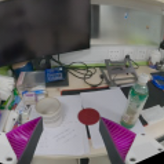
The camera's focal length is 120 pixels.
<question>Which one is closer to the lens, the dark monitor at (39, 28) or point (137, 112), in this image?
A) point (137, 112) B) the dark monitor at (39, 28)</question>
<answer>A</answer>
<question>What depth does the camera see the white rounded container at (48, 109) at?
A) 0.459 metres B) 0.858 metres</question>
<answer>A</answer>
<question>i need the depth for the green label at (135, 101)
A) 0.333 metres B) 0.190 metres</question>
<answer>A</answer>
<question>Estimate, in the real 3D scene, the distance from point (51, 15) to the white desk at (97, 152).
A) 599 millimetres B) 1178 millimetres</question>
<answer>A</answer>
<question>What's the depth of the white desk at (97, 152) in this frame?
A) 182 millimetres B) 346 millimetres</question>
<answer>B</answer>
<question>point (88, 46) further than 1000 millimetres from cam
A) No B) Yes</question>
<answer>A</answer>
